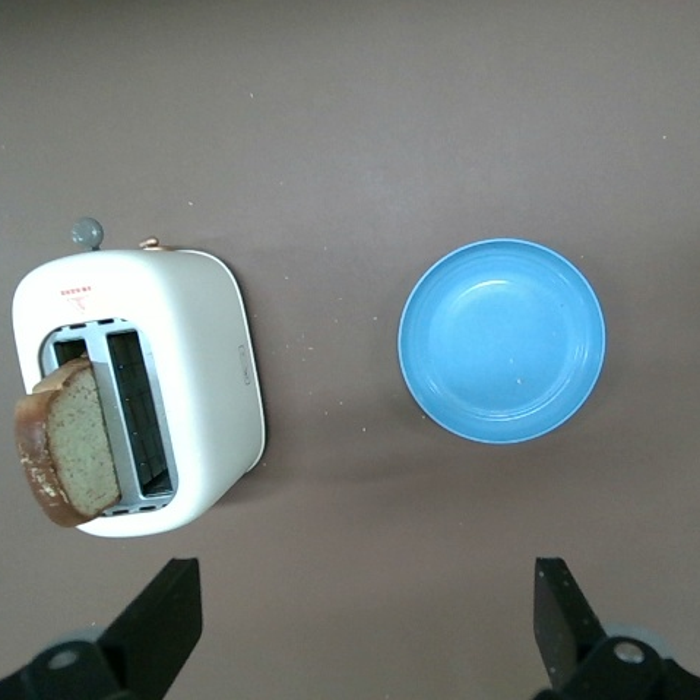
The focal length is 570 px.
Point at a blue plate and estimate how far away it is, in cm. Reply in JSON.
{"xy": [503, 323], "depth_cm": 56.0}
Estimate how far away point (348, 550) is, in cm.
60.6
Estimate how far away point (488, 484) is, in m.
0.590
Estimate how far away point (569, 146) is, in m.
0.540
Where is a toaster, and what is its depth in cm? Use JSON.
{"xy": [155, 316], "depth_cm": 41.6}
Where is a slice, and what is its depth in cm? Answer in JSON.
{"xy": [65, 447], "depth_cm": 37.8}
